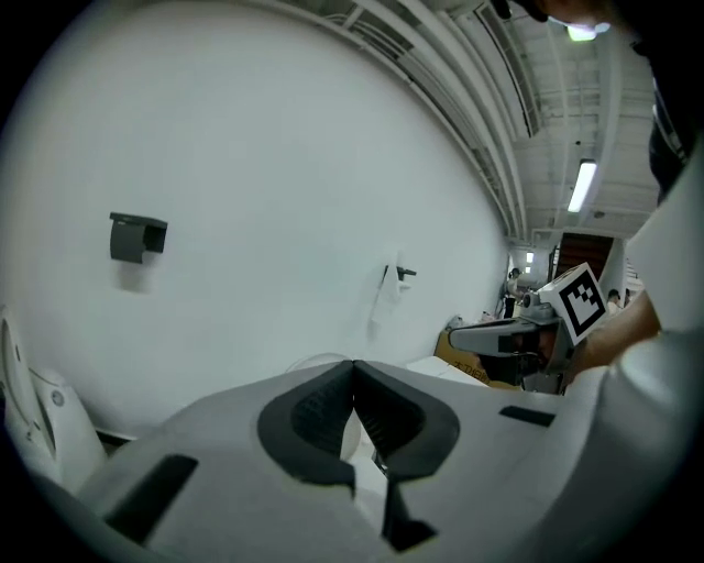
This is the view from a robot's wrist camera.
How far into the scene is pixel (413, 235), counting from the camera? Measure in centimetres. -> approx. 99.6 centimetres
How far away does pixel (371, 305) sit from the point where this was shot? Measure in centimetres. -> approx. 88.1 centimetres
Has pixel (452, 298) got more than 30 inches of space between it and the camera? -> yes
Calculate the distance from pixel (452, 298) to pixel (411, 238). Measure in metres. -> approx. 0.888 metres
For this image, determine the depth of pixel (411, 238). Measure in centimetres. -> approx. 99.3 centimetres
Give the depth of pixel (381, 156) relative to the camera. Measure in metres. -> approx. 0.775 metres
